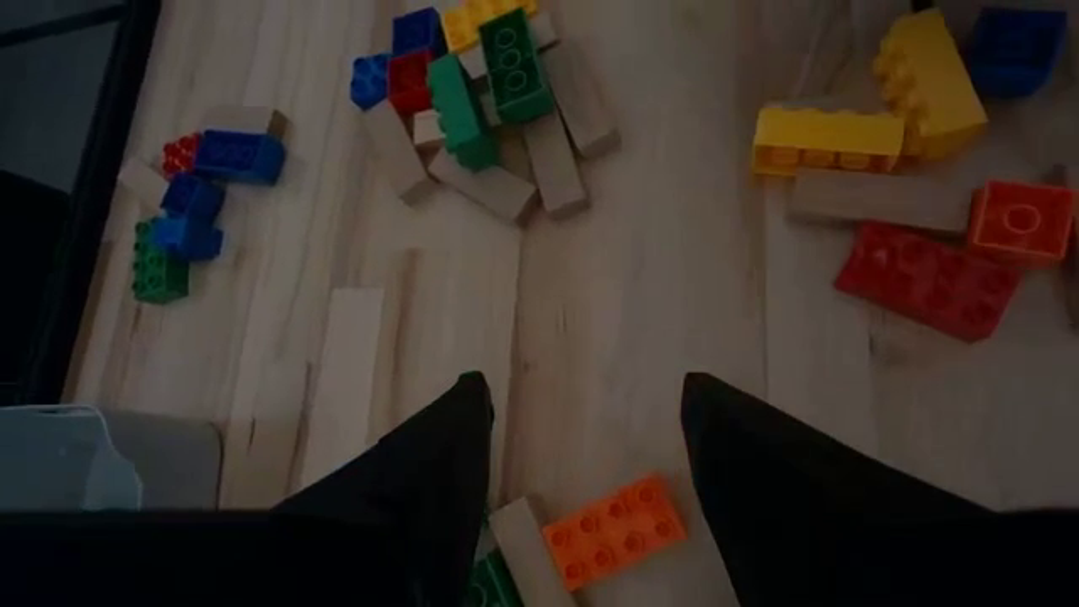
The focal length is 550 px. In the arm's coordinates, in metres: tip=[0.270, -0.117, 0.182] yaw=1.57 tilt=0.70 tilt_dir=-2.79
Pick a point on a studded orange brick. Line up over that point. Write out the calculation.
Studded orange brick: pixel (616, 531)
Spot straight below the gripper: (665, 449)
Error right in the picture ≈ -0.024 m
Error up in the picture ≈ -0.039 m
Picture right, in the arm's axes = (cos(yaw), sin(yaw)) = (cos(1.57), sin(1.57)) = (0.001, 1.000)
Picture up, in the arm's axes = (-sin(yaw), cos(yaw)) = (-1.000, 0.001)
Move = error right × picture right + error up × picture up = -0.024 × (0.001, 1.000) + (-0.039) × (-1.000, 0.001) = (0.039, -0.024) m
Goal = tip + move = (0.270, -0.117) + (0.039, -0.024) = (0.309, -0.141) m
Distance to move = √(0.039² + (-0.024)²) = 0.046 m
Lined up already (within 0.02 m)? 0.046 ≥ 0.02, so no
